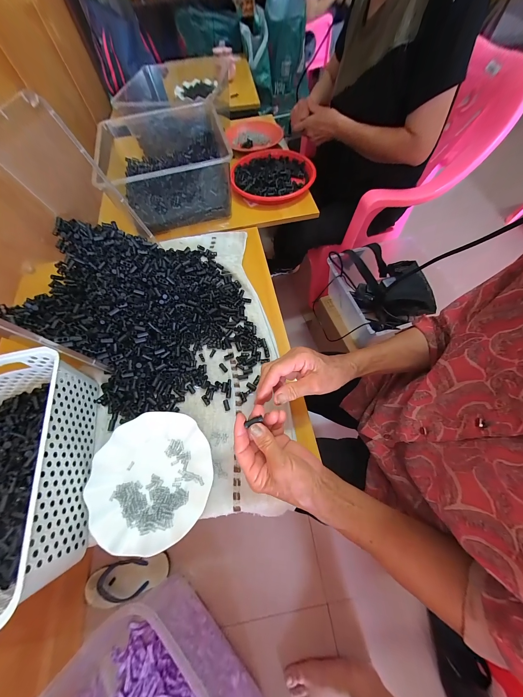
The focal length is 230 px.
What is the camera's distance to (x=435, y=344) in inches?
14.36

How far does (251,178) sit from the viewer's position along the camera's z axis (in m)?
0.65

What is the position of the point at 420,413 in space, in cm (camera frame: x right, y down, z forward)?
(22.2, 9.1, 32.3)

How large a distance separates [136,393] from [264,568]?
69.3 cm

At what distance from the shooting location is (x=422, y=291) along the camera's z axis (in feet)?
2.26

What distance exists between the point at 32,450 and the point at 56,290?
10.76 inches

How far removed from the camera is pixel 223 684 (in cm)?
56.4

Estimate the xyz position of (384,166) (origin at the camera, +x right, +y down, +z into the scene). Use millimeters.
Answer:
(351, -518, 660)

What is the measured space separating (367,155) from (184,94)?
819 mm

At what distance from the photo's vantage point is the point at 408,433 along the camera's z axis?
0.33 metres

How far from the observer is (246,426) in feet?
0.95

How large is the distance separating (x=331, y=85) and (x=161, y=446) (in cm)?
107.9

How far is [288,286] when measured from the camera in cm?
110.6

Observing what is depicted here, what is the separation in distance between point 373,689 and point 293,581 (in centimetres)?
24.0

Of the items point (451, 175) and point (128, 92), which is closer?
point (451, 175)

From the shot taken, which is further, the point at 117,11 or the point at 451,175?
the point at 117,11

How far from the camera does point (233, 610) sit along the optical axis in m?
0.64

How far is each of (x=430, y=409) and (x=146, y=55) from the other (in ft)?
4.57

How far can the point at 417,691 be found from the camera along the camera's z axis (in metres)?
0.58

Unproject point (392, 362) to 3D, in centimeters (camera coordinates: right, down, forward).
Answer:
(20.5, 2.1, 36.2)

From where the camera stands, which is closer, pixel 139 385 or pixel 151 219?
pixel 139 385

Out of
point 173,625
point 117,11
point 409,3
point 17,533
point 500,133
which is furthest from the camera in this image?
point 117,11

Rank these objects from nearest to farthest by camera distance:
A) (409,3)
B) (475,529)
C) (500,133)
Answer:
1. (475,529)
2. (409,3)
3. (500,133)
